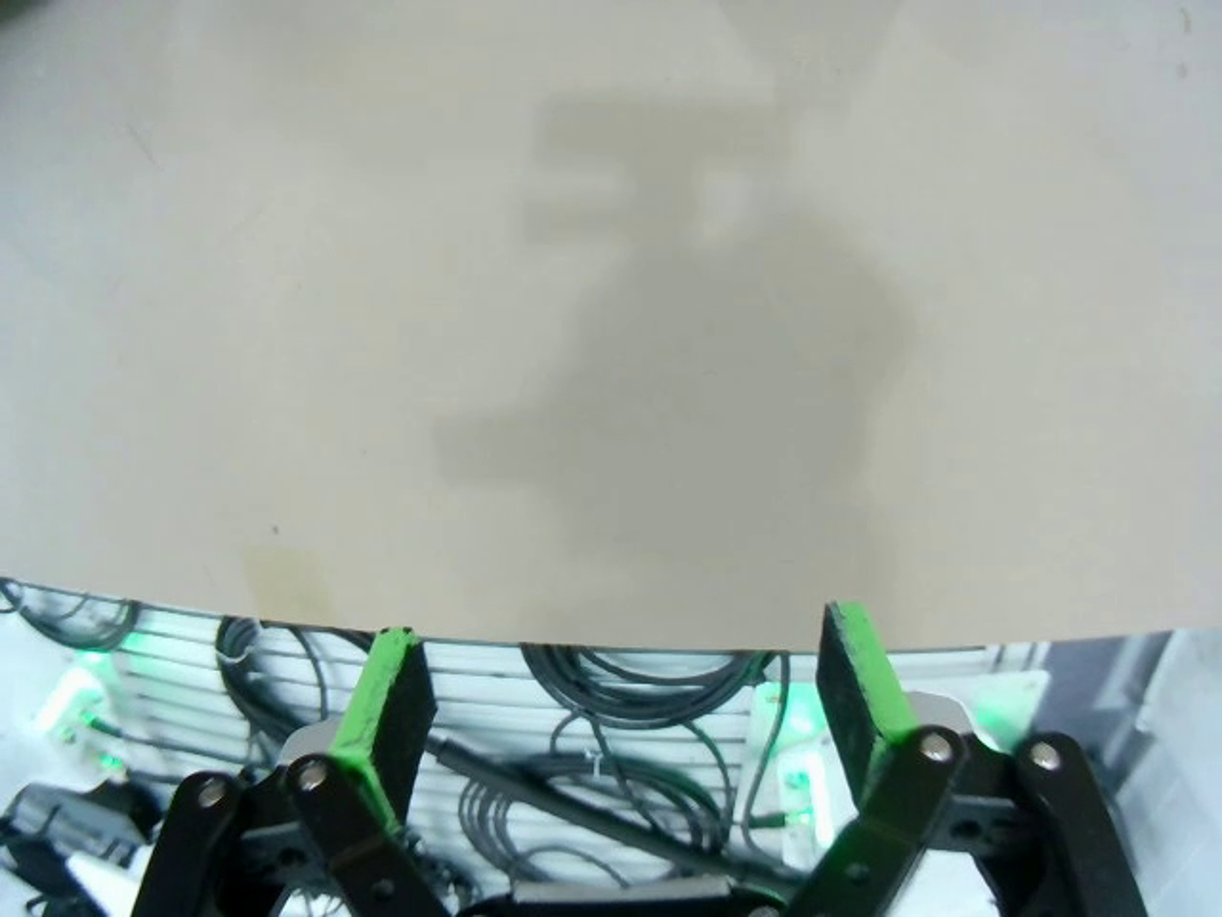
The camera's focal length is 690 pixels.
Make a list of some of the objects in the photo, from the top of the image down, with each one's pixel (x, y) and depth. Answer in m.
1. coiled black cable: [56, 627], 0.506 m
2. coiled black cable: [585, 682], 0.482 m
3. coiled black cable: [258, 703], 0.513 m
4. coiled black cable: [484, 812], 0.564 m

